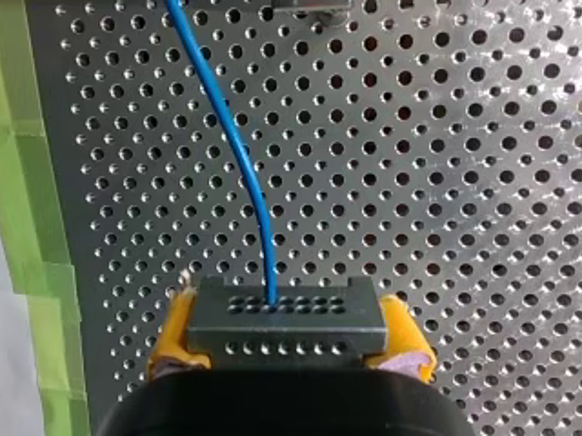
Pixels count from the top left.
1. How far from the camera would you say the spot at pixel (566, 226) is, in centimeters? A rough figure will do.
Roughly 34 cm.
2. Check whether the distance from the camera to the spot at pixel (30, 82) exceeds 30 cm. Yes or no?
Yes
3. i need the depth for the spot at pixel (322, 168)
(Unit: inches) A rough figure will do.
14 in, roughly.
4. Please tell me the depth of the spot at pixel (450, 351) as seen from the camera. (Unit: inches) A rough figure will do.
It's 15 in away.
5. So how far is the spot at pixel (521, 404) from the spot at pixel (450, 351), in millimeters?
I get 65 mm.
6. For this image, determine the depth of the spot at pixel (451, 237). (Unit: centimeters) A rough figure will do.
Looks like 35 cm.
